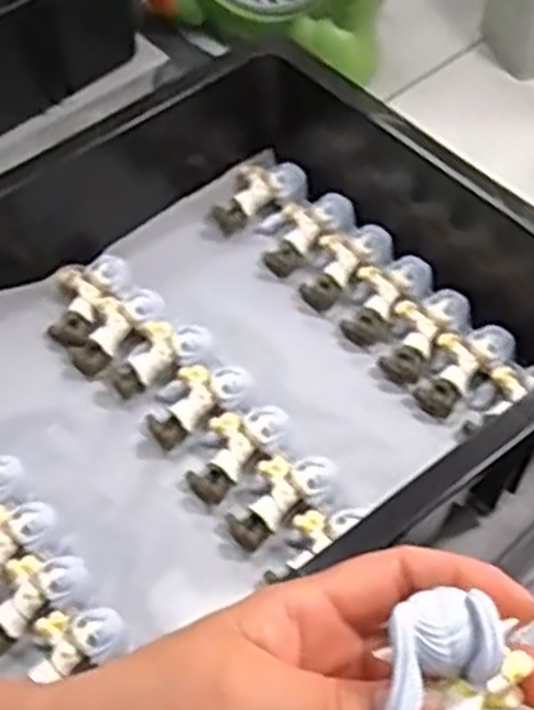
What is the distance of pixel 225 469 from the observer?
461 millimetres

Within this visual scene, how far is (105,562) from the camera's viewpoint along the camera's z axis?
0.448 m

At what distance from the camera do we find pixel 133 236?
596mm

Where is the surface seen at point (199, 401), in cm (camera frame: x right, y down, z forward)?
(-3.7, 2.7, 48.9)

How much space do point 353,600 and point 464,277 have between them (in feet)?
1.058

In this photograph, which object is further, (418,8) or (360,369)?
(418,8)

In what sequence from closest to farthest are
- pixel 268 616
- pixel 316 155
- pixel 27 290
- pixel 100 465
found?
pixel 268 616, pixel 100 465, pixel 27 290, pixel 316 155

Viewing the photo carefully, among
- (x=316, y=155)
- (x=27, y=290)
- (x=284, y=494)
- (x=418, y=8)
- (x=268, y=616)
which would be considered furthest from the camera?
(x=418, y=8)

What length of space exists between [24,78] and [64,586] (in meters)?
0.414

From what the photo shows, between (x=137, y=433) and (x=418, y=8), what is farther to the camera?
(x=418, y=8)

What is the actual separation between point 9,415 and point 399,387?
228mm

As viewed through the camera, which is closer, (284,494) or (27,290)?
(284,494)

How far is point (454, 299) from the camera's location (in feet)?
1.707

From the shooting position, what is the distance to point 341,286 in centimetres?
54.6

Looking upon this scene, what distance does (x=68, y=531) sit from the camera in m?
0.461

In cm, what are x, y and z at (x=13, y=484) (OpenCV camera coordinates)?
(-13.6, 7.0, 46.3)

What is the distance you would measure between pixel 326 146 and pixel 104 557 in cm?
31.5

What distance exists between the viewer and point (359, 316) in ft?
1.758

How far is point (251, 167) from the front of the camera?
0.606 meters

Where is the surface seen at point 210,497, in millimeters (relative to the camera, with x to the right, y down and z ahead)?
(-31, 77, 464)

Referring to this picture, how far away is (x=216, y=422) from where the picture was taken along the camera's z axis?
0.477 metres

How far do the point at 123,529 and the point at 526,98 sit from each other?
0.447 m

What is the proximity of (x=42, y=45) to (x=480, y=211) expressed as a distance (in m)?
0.334
